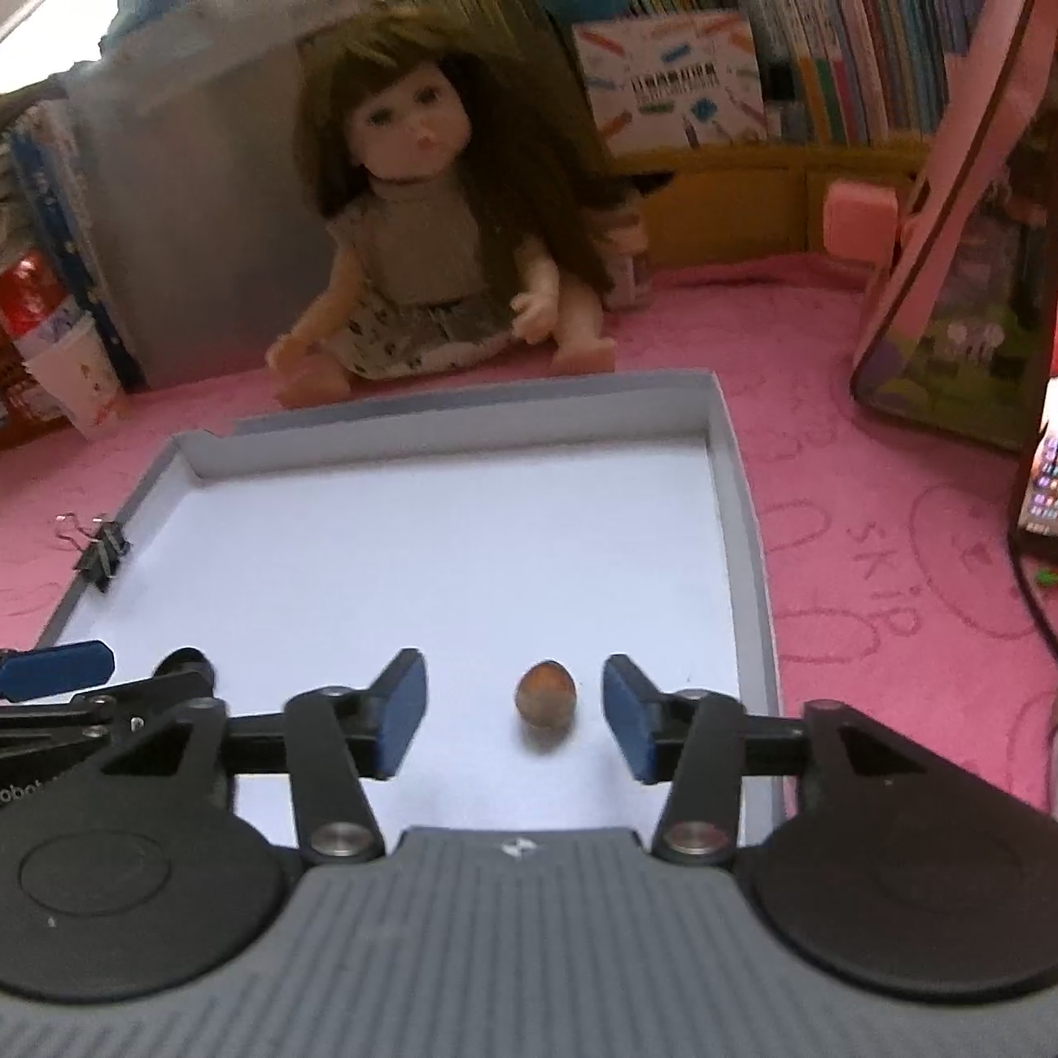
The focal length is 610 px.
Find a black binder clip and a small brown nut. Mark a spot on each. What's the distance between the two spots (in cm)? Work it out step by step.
Black binder clip: at (104, 553), depth ≈ 26.1 cm
Small brown nut: at (548, 692), depth ≈ 18.3 cm
Gap across the image ≈ 22.7 cm
Depth gap = 26.1 - 18.3 = 7.8 cm
Straight-line distance = sqrt(gap across the image^2 + depth gap^2) = sqrt(22.7^2 + 7.8^2) = 24.0 cm
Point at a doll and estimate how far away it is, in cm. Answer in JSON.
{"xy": [466, 211], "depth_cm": 31.3}
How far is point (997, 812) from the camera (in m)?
0.05
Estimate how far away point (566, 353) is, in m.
0.32
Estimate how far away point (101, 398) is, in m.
0.43
